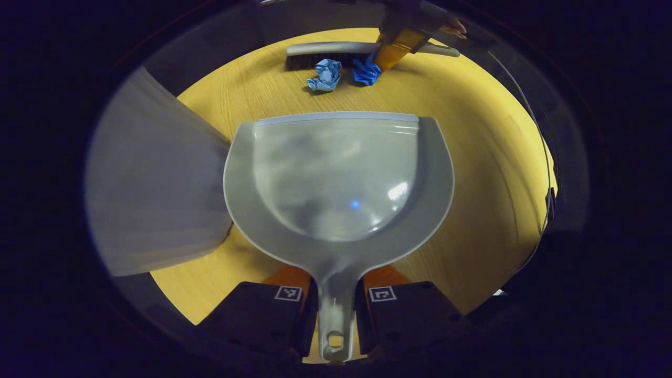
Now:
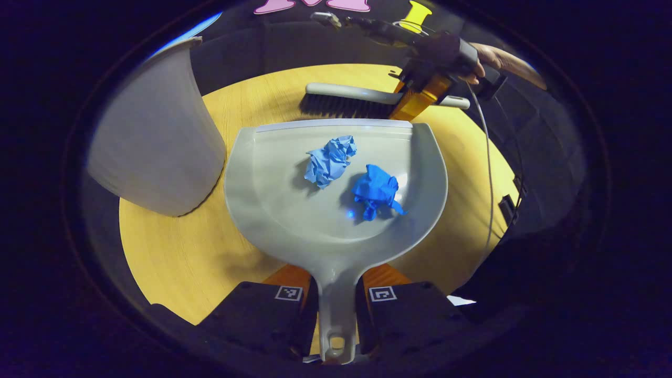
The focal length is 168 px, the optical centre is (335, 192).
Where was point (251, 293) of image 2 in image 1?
on the gripper
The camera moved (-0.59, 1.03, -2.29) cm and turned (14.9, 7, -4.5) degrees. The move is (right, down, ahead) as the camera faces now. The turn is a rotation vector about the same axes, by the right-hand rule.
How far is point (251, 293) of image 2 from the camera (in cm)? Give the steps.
In image 1: it moves with the camera, so can't triangulate
Depth: about 6.5 cm
